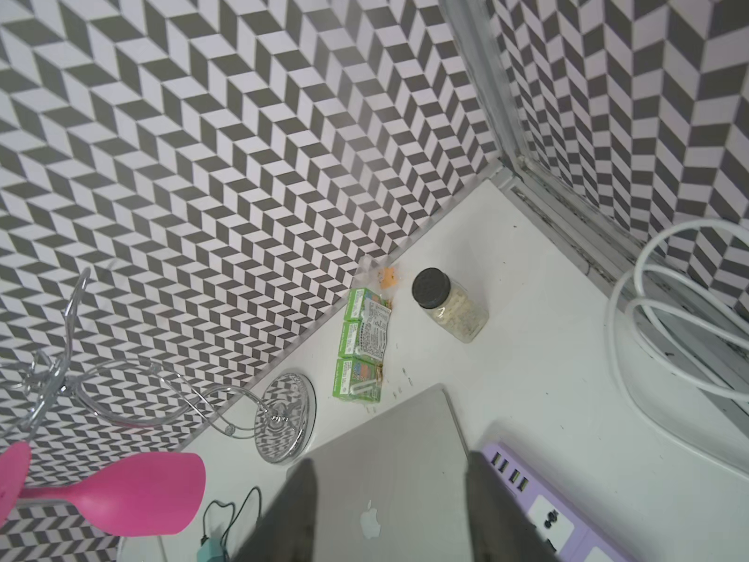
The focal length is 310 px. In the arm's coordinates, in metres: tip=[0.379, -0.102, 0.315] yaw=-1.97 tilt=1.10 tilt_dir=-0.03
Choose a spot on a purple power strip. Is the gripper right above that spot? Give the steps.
Purple power strip: pixel (568, 531)
Going straight down, the gripper lands at: (546, 482)
Offset right in the picture: about 0.010 m
Offset up in the picture: about -0.034 m
Picture right, in the arm's axes = (cos(yaw), sin(yaw)) = (cos(-1.97), sin(-1.97)) = (-0.389, -0.921)
Picture up, in the arm's axes = (-sin(yaw), cos(yaw)) = (0.921, -0.389)
Move = offset right * picture right + offset up * picture up = 0.010 * (-0.389, -0.921) + (-0.034) * (0.921, -0.389) = (-0.035, 0.004) m
Target = tip + move = (0.379, -0.102) + (-0.035, 0.004) = (0.344, -0.098) m
Distance to move = sqrt((-0.035)^2 + 0.004^2) = 0.035 m
Lined up (within 0.02 m)? 0.035 >= 0.02, so no
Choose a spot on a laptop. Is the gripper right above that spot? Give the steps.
Laptop: pixel (390, 471)
Going straight down, the gripper lands at: (546, 482)
Offset right in the picture: about -0.178 m
Offset up in the picture: about 0.010 m
Picture right, in the arm's axes = (cos(yaw), sin(yaw)) = (cos(-1.97), sin(-1.97)) = (-0.389, -0.921)
Picture up, in the arm's axes = (-sin(yaw), cos(yaw)) = (0.921, -0.389)
Move = offset right * picture right + offset up * picture up = -0.178 * (-0.389, -0.921) + 0.010 * (0.921, -0.389) = (0.078, 0.160) m
Target = tip + move = (0.379, -0.102) + (0.078, 0.160) = (0.457, 0.058) m
Distance to move = sqrt(0.078^2 + 0.160^2) = 0.178 m
Lined up (within 0.02 m)? 0.178 >= 0.02, so no
